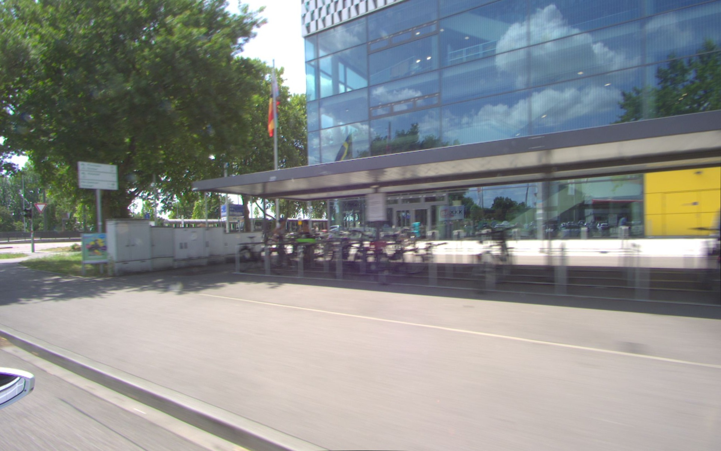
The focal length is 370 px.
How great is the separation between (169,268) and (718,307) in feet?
43.9

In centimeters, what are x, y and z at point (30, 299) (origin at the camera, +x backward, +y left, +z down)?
(-747, 671, 131)

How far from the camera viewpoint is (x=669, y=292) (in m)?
6.67

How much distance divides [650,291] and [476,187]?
537 centimetres

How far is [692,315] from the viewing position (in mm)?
5218

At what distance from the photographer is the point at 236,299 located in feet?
23.2

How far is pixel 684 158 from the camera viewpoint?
687cm

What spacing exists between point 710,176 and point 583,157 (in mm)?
15653

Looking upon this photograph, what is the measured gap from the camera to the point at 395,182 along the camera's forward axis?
9.76 m

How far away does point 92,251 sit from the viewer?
11.2m

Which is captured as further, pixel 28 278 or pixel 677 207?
pixel 677 207

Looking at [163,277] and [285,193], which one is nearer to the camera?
[163,277]

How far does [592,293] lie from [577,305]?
4.04 feet

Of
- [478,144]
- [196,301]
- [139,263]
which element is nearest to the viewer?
[478,144]

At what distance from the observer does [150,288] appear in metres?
8.47

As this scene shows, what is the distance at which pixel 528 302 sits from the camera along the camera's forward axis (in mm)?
6273

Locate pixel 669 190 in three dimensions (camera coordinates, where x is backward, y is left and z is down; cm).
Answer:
(-1809, -1515, -198)

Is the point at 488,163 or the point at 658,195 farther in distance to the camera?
the point at 658,195

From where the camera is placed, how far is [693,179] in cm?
1748

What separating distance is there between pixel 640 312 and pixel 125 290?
389 inches

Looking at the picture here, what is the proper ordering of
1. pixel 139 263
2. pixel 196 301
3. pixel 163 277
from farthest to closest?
pixel 139 263, pixel 163 277, pixel 196 301

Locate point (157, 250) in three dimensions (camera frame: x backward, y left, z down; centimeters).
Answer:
(-1177, 650, 57)

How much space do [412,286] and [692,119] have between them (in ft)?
17.2
